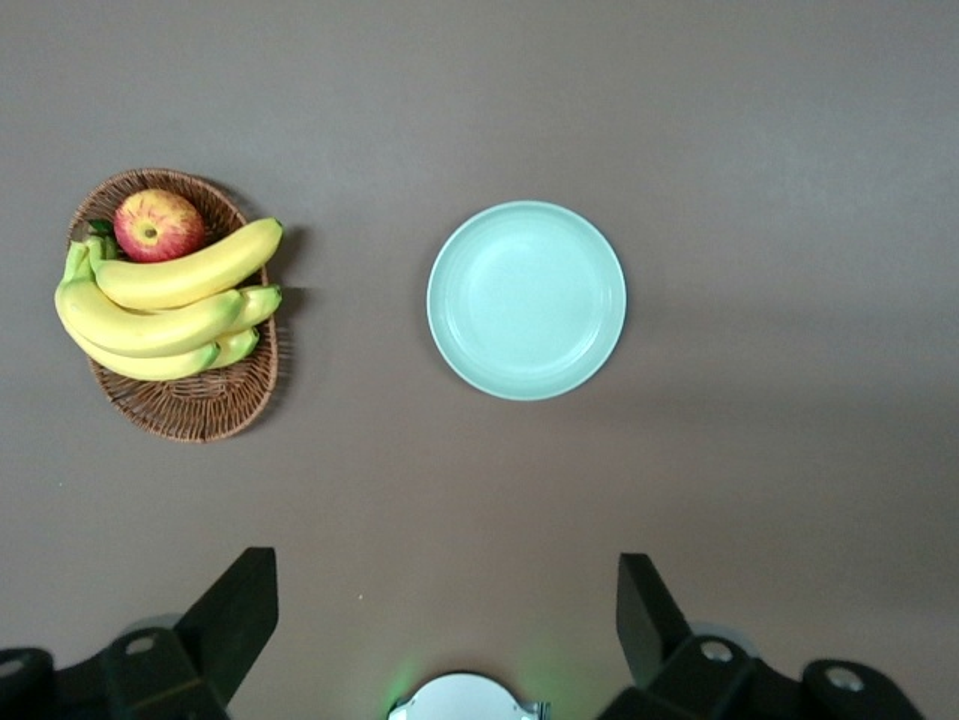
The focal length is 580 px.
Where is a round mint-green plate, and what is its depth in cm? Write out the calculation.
Location: (528, 285)
Opposite edges: (427, 300), (625, 300)
Size in the image = 625 - 427 = 198 px
True size ≈ 19.8 cm
Depth = focal length * true size / size in the image = 580 * 19.8 / 198 = 58.0 cm
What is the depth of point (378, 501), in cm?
66.3
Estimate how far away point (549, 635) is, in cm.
69.7
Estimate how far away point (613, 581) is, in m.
0.676
